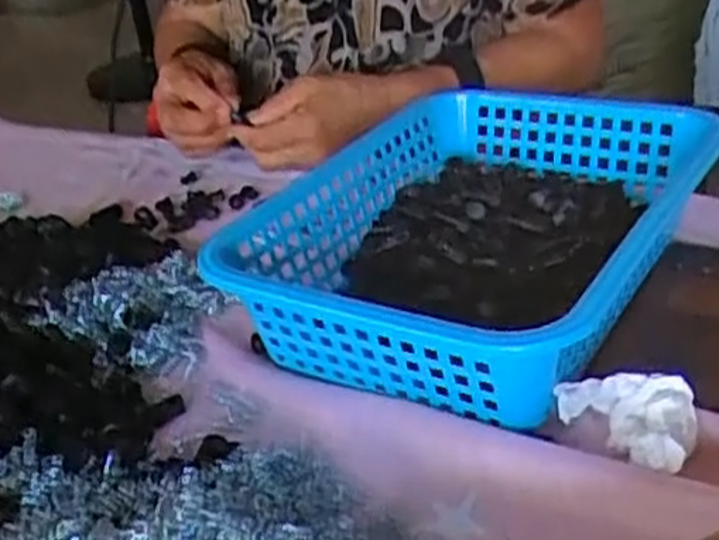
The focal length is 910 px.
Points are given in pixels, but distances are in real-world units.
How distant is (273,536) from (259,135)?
45.7cm

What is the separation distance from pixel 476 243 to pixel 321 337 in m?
0.142

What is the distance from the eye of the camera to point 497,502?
41.1cm

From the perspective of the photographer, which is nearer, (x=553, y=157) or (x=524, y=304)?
(x=524, y=304)

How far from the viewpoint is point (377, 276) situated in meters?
0.557

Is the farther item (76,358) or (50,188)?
(50,188)

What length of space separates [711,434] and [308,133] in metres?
0.434

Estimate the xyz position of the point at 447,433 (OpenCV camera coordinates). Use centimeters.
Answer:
(4.3, 8.1, 45.1)

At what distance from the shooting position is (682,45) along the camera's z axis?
1810mm

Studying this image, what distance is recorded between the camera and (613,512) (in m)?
0.399

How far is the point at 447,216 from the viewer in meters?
0.583

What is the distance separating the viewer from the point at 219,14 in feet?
3.202

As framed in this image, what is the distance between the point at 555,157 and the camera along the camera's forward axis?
0.662 meters

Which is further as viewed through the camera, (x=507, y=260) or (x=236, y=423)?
(x=507, y=260)

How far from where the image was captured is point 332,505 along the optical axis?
0.413 meters

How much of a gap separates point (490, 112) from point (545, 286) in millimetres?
196

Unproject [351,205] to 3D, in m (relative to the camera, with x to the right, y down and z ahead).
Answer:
(-0.006, -0.042, 0.597)

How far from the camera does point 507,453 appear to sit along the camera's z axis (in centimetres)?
43.0

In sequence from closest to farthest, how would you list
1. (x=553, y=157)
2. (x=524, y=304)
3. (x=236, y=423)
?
(x=236, y=423), (x=524, y=304), (x=553, y=157)

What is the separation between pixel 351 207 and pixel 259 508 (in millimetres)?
249

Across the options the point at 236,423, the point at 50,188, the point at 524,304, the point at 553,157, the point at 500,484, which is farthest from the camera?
the point at 50,188

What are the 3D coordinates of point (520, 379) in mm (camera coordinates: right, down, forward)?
(76, 52, 431)

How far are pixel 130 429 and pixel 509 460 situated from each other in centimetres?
19.8
